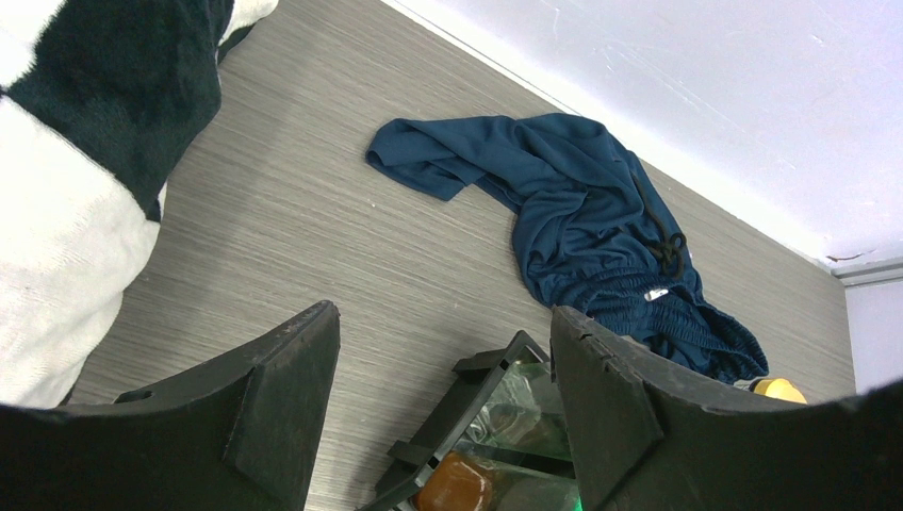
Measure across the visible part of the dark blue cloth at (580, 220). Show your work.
Actual size ≈ 44.3 cm
Endpoints: (455, 119), (766, 372)
Size in the image = sqrt((766 - 455)^2 + (372 - 119)^2) = 401 px
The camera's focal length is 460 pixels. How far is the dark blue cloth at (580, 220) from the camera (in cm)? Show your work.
Depth = focal length * actual size / size in the image = 460 * 44.3 / 401 = 50.8 cm
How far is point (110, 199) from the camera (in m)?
0.204
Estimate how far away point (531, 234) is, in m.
0.465
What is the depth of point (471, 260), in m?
0.459
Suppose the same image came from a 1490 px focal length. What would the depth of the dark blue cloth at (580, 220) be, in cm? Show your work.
Depth = focal length * actual size / size in the image = 1490 * 44.3 / 401 = 164.6 cm
